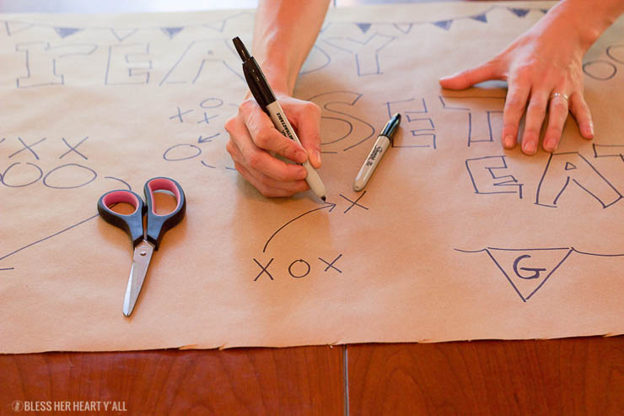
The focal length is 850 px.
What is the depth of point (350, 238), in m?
0.636
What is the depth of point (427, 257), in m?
0.619
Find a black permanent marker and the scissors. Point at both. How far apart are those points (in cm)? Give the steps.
Black permanent marker: pixel (274, 109), depth ≈ 64.5 cm
Scissors: pixel (137, 226), depth ≈ 63.0 cm
Offset across the image ≈ 13.5 cm
Depth offset = 64.5 − 63.0 = 1.5 cm
Straight-line distance = √(offset across the image² + depth offset²) = √(13.5² + 1.5²) = 13.6 cm
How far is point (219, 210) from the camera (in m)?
0.665
